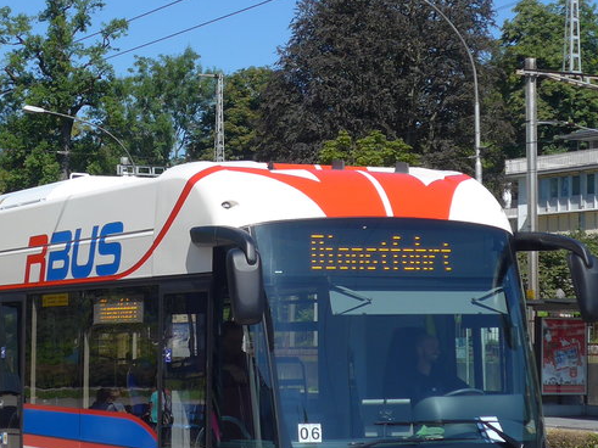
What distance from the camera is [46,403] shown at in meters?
12.8

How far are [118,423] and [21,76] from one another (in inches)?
2142

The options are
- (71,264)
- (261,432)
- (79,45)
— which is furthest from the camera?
(79,45)

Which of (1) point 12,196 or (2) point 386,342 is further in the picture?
(1) point 12,196

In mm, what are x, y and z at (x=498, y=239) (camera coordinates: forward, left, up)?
(10980, -1429, -109)

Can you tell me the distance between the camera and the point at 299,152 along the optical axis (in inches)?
2340

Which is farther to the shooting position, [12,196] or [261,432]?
[12,196]

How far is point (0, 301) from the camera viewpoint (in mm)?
13859

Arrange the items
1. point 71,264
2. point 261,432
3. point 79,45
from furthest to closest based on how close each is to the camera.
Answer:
point 79,45 → point 71,264 → point 261,432

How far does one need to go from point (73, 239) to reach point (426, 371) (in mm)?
3802

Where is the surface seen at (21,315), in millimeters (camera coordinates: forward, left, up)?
(13412, 2469, -818)

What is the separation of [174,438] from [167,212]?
1659 mm

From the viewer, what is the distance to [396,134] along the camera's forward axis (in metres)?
59.6

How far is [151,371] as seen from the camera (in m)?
11.1

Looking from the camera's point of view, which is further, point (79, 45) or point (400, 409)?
point (79, 45)

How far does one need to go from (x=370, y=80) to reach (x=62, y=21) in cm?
1434

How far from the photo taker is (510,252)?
36.0 feet

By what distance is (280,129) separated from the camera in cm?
6049

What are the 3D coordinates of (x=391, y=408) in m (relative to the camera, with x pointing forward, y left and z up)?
(9.95, -0.60, -1.20)

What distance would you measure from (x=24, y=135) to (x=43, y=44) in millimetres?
3996

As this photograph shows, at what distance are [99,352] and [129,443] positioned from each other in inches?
36.9

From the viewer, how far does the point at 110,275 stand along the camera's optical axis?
1189cm

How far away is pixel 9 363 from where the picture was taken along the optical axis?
13.6 meters
